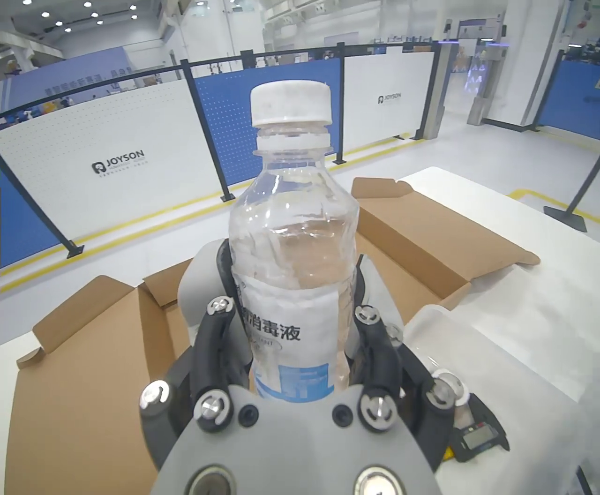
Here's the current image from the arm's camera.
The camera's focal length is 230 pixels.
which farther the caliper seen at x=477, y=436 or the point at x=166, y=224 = point at x=166, y=224
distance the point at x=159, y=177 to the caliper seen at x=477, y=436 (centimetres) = 251.0
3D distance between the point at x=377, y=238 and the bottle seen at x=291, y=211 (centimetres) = 44.5
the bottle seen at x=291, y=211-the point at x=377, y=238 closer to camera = bottle seen at x=291, y=211
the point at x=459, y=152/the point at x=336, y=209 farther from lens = point at x=459, y=152
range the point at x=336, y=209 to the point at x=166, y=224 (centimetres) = 239.3
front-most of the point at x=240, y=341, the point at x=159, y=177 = point at x=240, y=341
